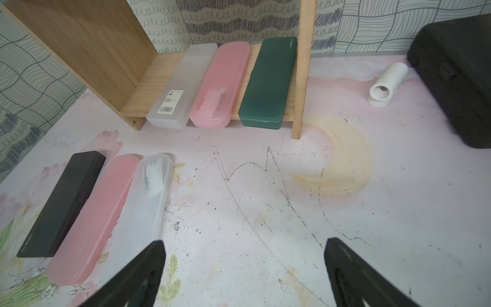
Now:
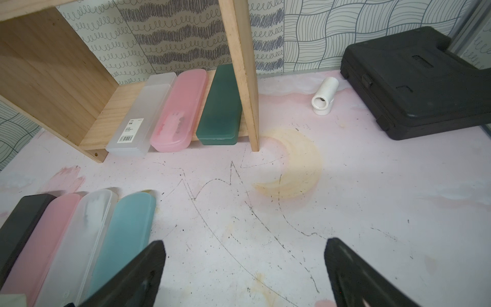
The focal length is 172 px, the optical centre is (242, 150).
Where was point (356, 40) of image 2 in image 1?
[436, 18]
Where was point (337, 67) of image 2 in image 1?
[402, 52]
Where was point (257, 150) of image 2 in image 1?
[298, 137]
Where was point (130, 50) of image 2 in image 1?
[170, 16]
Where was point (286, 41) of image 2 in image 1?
[344, 15]
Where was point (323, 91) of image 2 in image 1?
[387, 79]
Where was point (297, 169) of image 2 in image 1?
[343, 165]
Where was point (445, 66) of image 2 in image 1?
out of view
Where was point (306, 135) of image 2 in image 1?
[356, 128]
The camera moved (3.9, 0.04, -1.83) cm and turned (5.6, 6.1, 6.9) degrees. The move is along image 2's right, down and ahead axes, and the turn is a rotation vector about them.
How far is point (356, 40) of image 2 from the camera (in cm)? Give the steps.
Same point in image 1: (436, 18)
Lens distortion: small, but non-square pixels can throw off triangulation
Depth: about 43.9 cm
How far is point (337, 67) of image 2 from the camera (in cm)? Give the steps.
Same point in image 1: (402, 52)
Lens distortion: small, but non-square pixels can throw off triangulation
Depth: about 49.2 cm
